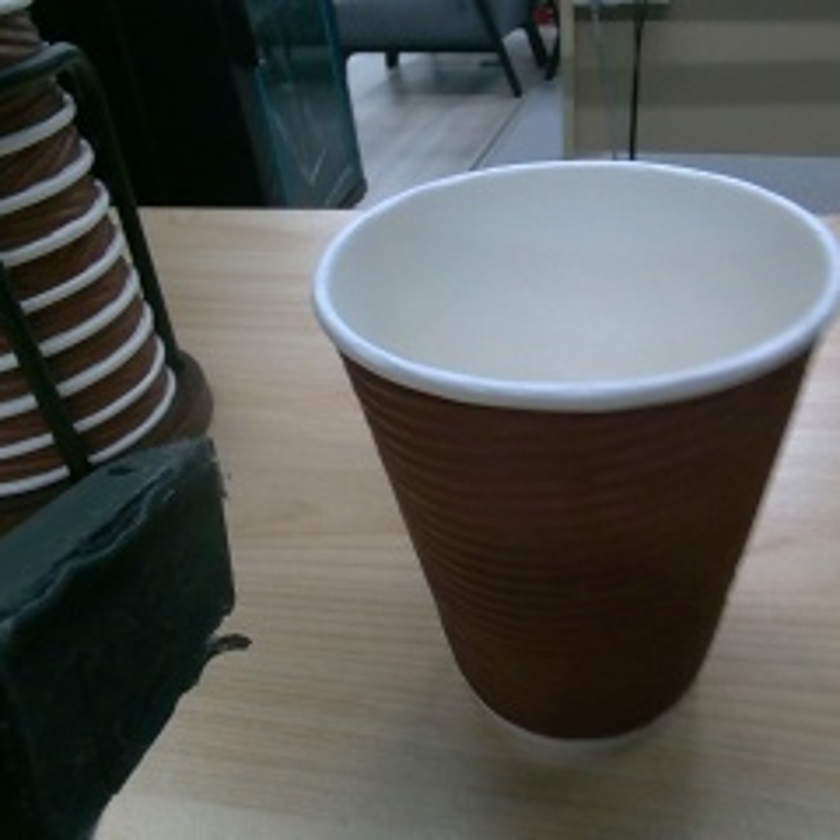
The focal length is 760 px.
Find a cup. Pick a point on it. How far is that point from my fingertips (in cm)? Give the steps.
Where the fingertips would meet: pixel (597, 463), depth ≈ 11.2 cm
Cup: pixel (579, 435), depth ≈ 10.1 cm
Ahead = object depth - fingertip depth = 10.1 - 11.2 = -1.1 cm
Right of the fingertips ≈ -0.3 cm
Down from the fingertips ≈ -0.4 cm
Straight-line distance = √(ahead² + right² + down²) = √((-1.1)² + (-0.3)² + (-0.4)²) = 1.2 cm
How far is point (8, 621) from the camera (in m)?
0.056
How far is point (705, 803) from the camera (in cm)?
16.1
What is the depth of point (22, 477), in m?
0.232
